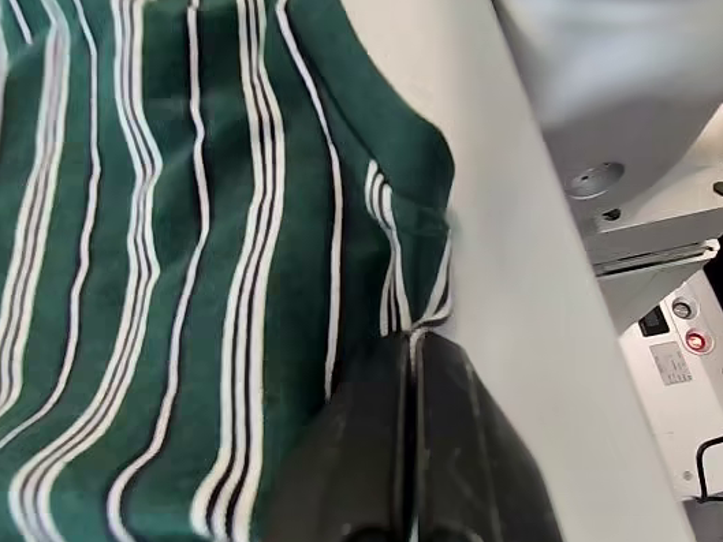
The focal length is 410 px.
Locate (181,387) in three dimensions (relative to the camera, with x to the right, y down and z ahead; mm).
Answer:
(-42, 27, 100)

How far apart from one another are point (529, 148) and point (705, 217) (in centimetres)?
18.8

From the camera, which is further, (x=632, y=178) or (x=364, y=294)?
(x=632, y=178)

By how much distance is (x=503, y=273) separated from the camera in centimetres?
10.7

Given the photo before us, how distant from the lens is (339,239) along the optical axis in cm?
10.5

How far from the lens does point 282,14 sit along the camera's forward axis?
14.9 centimetres

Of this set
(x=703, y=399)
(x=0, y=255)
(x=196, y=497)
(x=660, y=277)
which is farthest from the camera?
(x=703, y=399)

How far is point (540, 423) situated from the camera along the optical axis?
9.4 cm

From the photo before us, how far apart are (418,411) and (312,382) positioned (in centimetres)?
3.3

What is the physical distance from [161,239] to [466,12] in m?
0.122

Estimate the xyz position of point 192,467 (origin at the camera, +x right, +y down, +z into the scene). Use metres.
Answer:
(-0.036, 0.042, 0.090)

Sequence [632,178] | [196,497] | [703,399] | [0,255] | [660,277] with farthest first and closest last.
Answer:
1. [703,399]
2. [660,277]
3. [632,178]
4. [0,255]
5. [196,497]

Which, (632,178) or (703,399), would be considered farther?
(703,399)

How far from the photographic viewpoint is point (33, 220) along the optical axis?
13.8 cm

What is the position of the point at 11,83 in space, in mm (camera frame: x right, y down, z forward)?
(-118, -63, 156)

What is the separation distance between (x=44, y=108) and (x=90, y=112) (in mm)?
17

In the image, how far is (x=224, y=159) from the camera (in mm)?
129

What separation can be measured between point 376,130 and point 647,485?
113mm

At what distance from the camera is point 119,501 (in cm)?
8.9

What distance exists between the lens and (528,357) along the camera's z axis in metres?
0.099

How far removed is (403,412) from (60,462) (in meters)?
0.085

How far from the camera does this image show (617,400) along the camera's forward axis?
0.304 ft

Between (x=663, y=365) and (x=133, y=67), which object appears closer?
(x=133, y=67)
